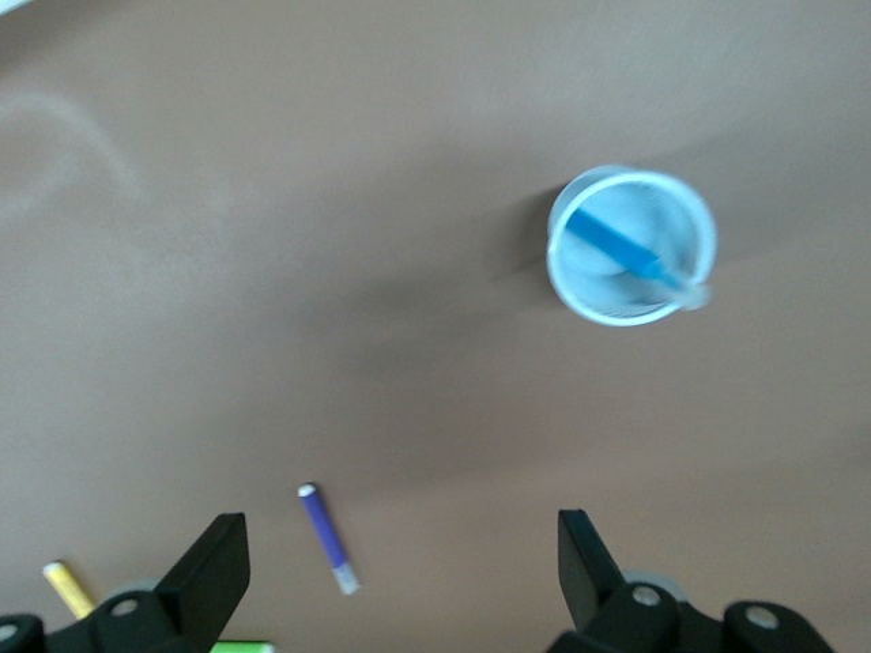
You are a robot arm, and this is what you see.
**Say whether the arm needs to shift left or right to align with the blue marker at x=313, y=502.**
Left, that's it.

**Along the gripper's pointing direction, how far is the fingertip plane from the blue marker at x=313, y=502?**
About 13.5 inches along the axis.

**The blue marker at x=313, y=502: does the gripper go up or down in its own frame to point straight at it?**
Move down.

